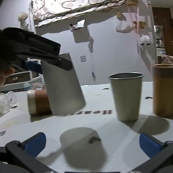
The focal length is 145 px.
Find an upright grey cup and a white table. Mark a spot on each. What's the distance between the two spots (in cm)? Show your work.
Upright grey cup: at (126, 96), depth ≈ 30.1 cm
White table: at (129, 137), depth ≈ 26.1 cm
Offset in the image plane ≈ 7.8 cm
Depth offset = 30.1 − 26.1 = 4.0 cm
Straight-line distance = √(offset in the image plane² + depth offset²) = √(7.8² + 4.0²) = 8.8 cm
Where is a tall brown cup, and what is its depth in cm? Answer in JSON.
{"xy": [166, 90], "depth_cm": 29.7}
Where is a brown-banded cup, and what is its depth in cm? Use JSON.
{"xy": [38, 103], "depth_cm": 39.8}
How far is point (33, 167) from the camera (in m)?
0.061
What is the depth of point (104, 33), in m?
1.187
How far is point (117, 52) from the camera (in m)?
1.222
